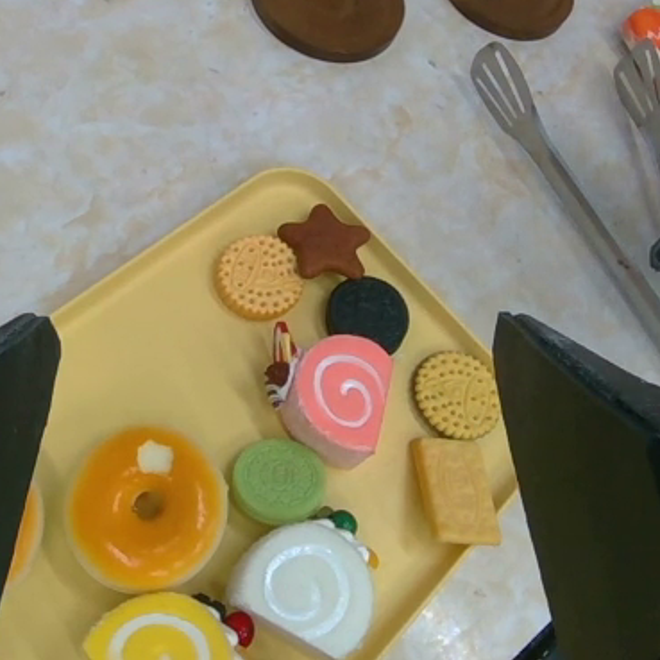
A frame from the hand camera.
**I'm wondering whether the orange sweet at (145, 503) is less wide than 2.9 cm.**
Nope.

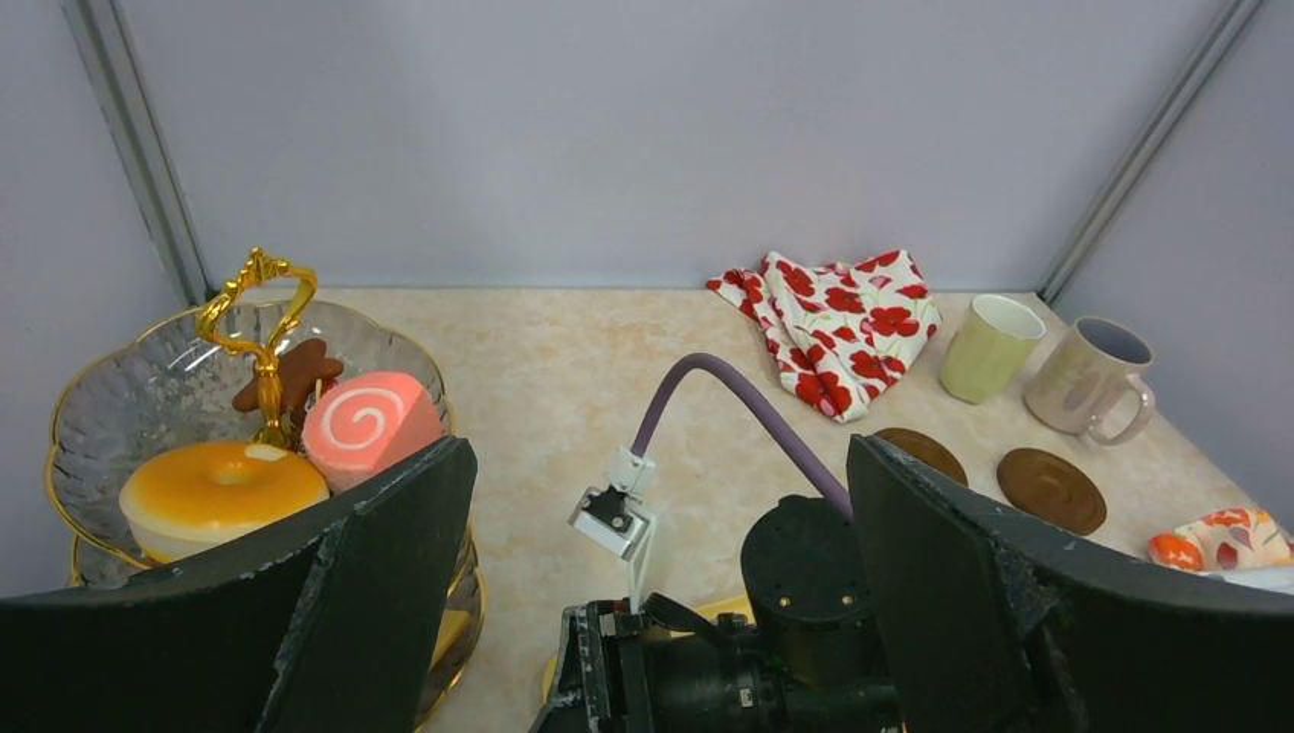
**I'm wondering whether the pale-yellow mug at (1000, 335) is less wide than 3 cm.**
Nope.

